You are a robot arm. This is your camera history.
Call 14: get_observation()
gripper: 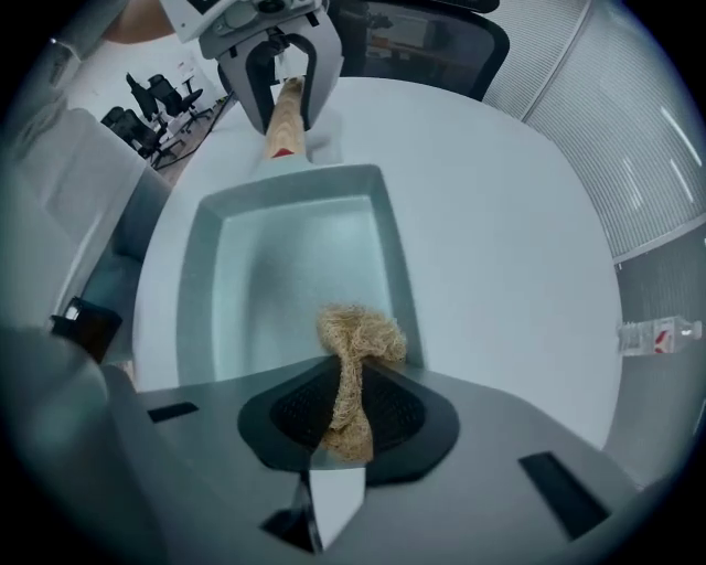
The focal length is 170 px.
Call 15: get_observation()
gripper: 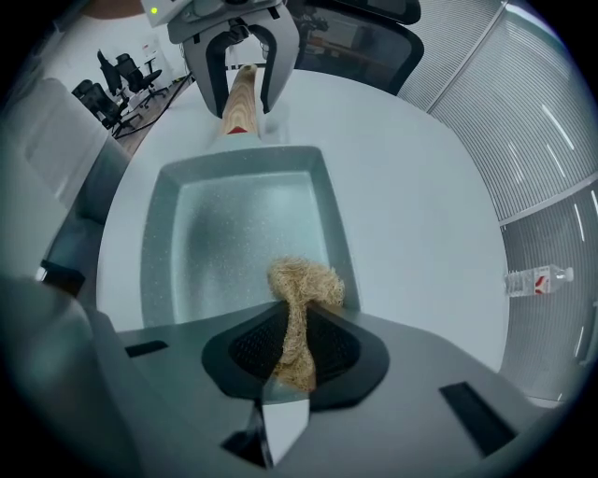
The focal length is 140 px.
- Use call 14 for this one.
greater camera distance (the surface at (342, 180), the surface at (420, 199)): surface at (420, 199)
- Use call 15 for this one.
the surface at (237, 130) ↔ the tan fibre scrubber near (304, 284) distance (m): 0.155
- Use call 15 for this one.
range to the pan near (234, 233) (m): 0.122
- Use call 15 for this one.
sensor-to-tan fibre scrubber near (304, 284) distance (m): 0.112
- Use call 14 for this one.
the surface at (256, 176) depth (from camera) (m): 0.113
